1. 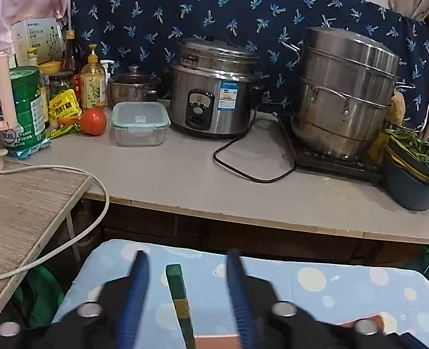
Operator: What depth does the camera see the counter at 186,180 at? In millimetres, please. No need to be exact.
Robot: 585 millimetres.
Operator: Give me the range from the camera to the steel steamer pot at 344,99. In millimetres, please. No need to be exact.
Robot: 593 millimetres.
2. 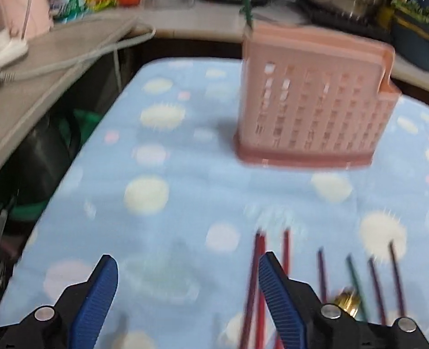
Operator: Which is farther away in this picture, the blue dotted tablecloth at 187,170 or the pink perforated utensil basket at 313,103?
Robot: The blue dotted tablecloth.
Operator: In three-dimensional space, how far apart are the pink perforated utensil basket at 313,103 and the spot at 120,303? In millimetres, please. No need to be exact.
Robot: 253 millimetres.
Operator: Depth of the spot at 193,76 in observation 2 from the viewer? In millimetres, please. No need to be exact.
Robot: 470 millimetres.
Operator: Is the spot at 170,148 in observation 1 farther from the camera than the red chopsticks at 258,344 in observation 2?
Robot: Yes.
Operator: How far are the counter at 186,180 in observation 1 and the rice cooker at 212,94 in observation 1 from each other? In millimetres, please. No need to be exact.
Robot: 253 millimetres.
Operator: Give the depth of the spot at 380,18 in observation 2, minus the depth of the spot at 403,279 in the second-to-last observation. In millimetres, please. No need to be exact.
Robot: 262 millimetres.
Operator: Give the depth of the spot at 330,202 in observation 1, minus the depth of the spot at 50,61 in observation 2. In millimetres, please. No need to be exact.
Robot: 232 millimetres.
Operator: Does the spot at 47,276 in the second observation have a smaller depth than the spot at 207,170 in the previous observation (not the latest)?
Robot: Yes.
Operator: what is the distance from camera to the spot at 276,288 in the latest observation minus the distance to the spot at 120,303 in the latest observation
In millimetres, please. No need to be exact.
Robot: -102 millimetres.
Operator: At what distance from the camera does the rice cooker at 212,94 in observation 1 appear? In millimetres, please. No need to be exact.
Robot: 698 millimetres.
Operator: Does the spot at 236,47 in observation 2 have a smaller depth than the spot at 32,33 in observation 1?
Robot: Yes.
